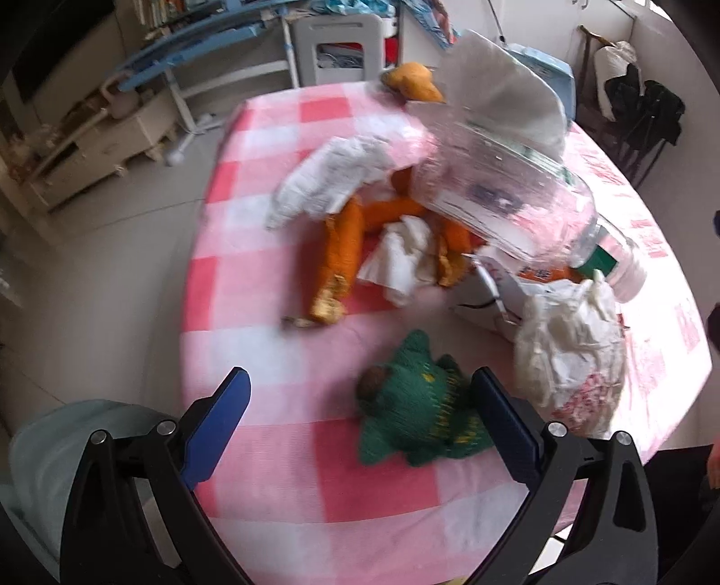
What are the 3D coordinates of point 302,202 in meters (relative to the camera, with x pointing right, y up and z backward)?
(-0.040, 0.065, -0.188)

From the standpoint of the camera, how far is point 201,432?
0.067 m

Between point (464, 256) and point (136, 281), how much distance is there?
0.938 metres

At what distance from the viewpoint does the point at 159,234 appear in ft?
2.520

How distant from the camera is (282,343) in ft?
0.462

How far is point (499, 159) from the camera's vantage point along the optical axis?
5.25 inches

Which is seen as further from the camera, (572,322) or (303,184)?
(303,184)

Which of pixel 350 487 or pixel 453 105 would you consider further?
pixel 453 105

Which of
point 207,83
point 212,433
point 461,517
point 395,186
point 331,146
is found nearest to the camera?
point 212,433

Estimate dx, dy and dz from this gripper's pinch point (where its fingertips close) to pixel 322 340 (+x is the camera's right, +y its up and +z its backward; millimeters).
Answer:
(-18, 10, -11)

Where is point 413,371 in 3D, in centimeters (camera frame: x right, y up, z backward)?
(2.3, -3.3, -11.1)

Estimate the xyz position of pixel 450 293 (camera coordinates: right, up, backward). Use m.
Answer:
(0.053, 0.000, -0.151)

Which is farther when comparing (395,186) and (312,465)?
(395,186)

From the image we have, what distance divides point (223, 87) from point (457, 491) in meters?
1.662

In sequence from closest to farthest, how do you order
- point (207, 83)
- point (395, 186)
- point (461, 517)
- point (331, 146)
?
1. point (461, 517)
2. point (395, 186)
3. point (331, 146)
4. point (207, 83)

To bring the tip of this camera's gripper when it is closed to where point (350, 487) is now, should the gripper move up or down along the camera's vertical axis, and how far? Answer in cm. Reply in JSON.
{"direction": "down", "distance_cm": 5.5}

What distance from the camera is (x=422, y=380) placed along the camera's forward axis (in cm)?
10.8

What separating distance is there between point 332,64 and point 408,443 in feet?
4.081

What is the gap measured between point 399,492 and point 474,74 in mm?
226

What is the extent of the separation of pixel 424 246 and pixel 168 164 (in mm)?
1359

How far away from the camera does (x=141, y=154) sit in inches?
42.00

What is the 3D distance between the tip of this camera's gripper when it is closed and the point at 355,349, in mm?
11

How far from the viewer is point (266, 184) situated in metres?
0.200

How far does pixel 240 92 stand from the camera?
107.1 centimetres

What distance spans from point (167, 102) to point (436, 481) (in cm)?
162.1

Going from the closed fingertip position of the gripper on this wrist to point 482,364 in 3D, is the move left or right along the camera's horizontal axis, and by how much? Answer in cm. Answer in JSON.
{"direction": "right", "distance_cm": 6.6}

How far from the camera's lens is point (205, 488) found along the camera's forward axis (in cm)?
10.1
